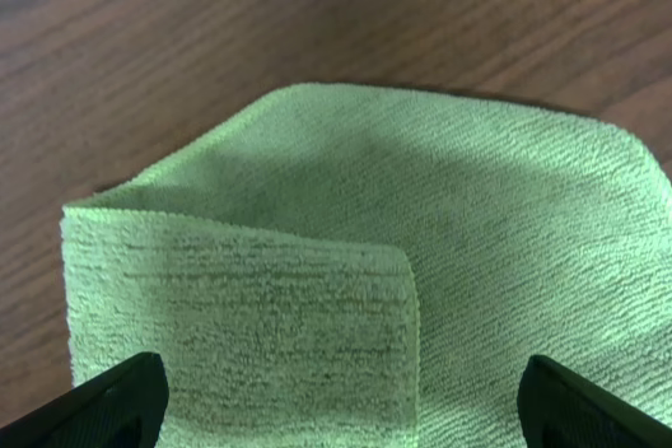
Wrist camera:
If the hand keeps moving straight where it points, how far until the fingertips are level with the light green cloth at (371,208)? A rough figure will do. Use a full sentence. Along the gripper's pointing direction, the light green cloth at (371,208) lies ahead of the fingertips by 6 cm.
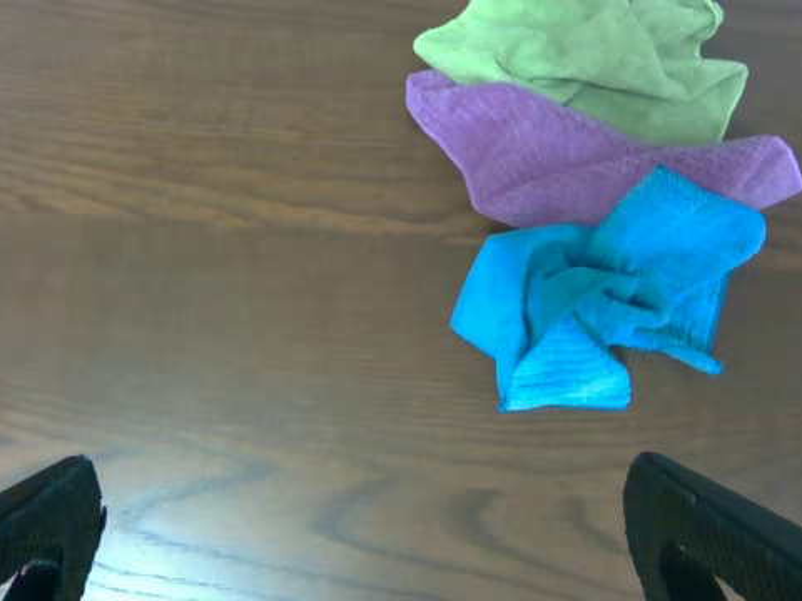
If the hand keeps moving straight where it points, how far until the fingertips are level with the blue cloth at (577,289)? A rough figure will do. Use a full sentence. Along the gripper's pointing direction, the blue cloth at (577,289) lies ahead of the fingertips by 24 cm.
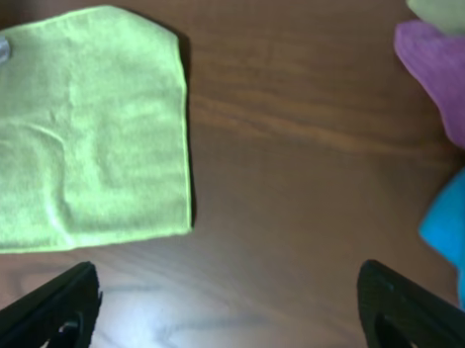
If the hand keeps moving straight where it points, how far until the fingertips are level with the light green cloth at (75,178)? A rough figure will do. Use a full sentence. Along the gripper's pointing direction, the light green cloth at (75,178) lies ahead of the fingertips by 27 cm.
